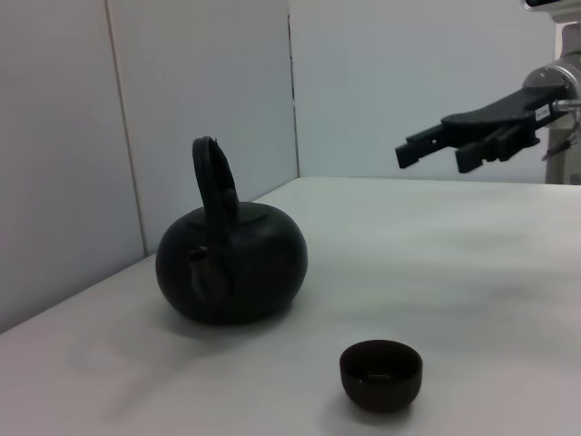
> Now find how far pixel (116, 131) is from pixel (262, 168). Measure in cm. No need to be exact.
31 centimetres.
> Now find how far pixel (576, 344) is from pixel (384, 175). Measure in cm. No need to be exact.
55 centimetres.
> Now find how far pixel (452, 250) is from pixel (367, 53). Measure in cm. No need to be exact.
40 centimetres.
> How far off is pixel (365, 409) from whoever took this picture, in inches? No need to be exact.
13 inches.
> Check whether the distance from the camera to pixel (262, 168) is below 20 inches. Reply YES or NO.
NO.
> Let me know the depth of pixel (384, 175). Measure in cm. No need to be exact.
92 centimetres.
